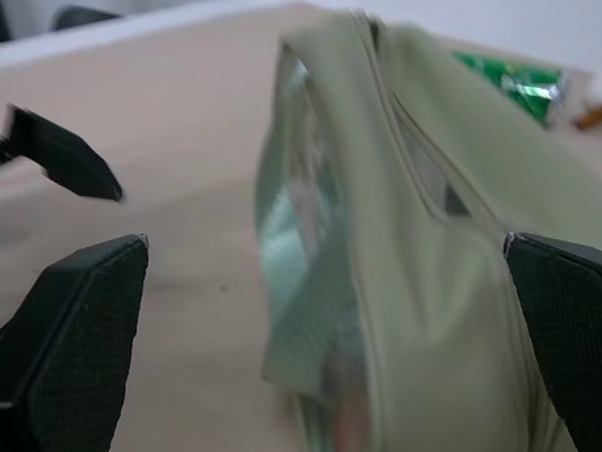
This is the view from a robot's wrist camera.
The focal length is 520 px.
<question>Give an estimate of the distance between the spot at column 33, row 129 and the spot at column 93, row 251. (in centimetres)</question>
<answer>21 centimetres</answer>
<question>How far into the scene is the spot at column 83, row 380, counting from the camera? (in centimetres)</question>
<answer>7 centimetres</answer>
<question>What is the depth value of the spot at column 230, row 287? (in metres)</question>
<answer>0.32 metres</answer>
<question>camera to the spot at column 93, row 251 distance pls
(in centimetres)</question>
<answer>9 centimetres</answer>
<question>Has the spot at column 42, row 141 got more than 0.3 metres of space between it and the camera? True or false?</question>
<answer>false</answer>
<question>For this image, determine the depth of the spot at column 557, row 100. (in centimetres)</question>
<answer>51 centimetres</answer>
